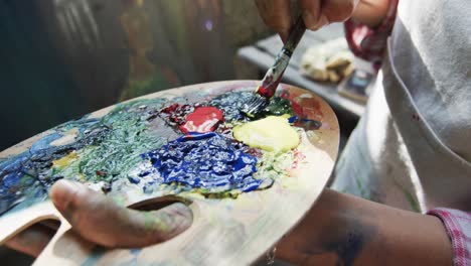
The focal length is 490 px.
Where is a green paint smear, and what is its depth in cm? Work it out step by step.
Pixel: (117, 144)
Edges: (76, 179), (165, 101)
Apparent span = sqrt((165 - 76)**2 + (179 - 101)**2) = 118 px
Physical span ~ 8.8 cm
Distance from the camera = focal length * physical span / apparent span = 490 * 8.8 / 118 = 36.5 cm
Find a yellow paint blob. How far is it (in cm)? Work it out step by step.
Pixel: (268, 134)
Edges: (233, 131), (298, 136)
Apparent span = sqrt((298 - 233)**2 + (136 - 131)**2) = 65 px
Physical span ~ 4.8 cm
Distance from the camera = focal length * physical span / apparent span = 490 * 4.8 / 65 = 36.2 cm
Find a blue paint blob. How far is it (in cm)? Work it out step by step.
Pixel: (204, 163)
Edges: (143, 157), (256, 169)
Apparent span = sqrt((256 - 143)**2 + (169 - 157)**2) = 114 px
Physical span ~ 8.0 cm
Distance from the camera = focal length * physical span / apparent span = 490 * 8.0 / 114 = 34.4 cm
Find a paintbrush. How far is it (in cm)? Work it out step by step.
Pixel: (275, 72)
Edges: (249, 116), (303, 21)
Apparent span = sqrt((303 - 249)**2 + (116 - 21)**2) = 109 px
Physical span ~ 8.9 cm
Distance from the camera = focal length * physical span / apparent span = 490 * 8.9 / 109 = 40.0 cm
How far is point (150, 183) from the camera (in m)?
0.338
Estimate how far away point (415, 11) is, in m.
0.389
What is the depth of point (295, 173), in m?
0.338
